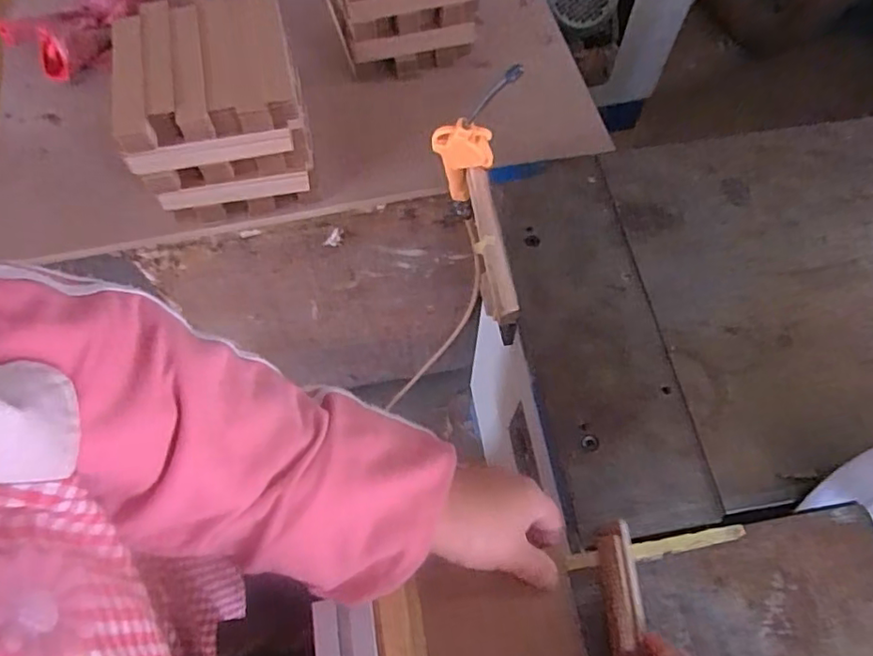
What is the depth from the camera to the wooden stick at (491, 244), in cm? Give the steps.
Opposite edges: (470, 169), (506, 323)
Physical span across the view ≈ 15.4 cm
Apparent span = √((506 - 470)² + (323 - 169)²) = 158 px
Focal length ≈ 580 px
Depth = focal length · physical span / apparent span = 580 · 15.4 / 158 = 56.5 cm
